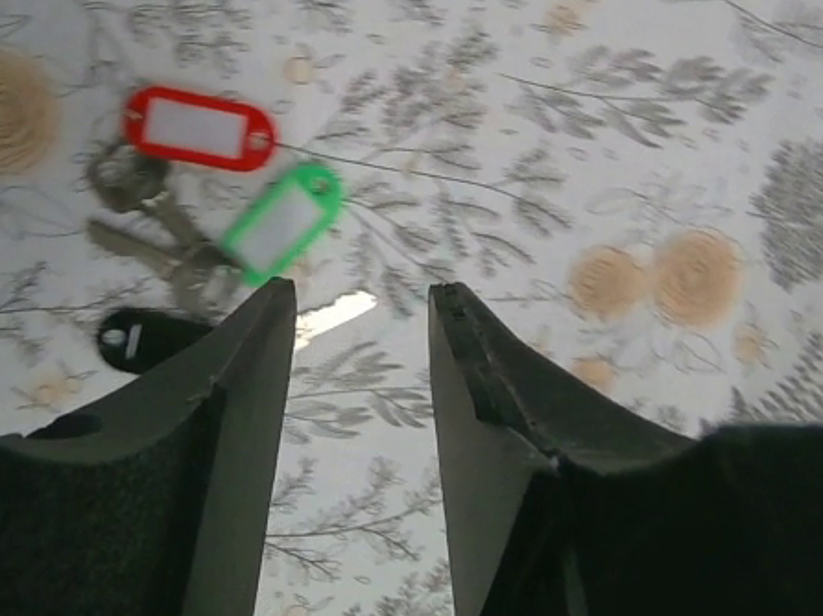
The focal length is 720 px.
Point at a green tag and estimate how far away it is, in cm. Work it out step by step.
Pixel: (299, 207)
Endpoints: (242, 263), (333, 172)
Apparent span = sqrt((333 - 242)**2 + (263 - 172)**2) = 129 px
Physical span ~ 4.3 cm
Depth = focal length * physical span / apparent span = 720 * 4.3 / 129 = 24.0 cm
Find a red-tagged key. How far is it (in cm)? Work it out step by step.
Pixel: (172, 124)
Endpoints: (124, 114), (274, 144)
Apparent span = sqrt((274 - 124)**2 + (144 - 114)**2) = 153 px
Physical span ~ 4.8 cm
Depth = focal length * physical span / apparent span = 720 * 4.8 / 153 = 22.6 cm
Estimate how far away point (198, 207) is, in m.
0.235
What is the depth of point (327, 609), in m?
0.270
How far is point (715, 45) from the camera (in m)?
0.272
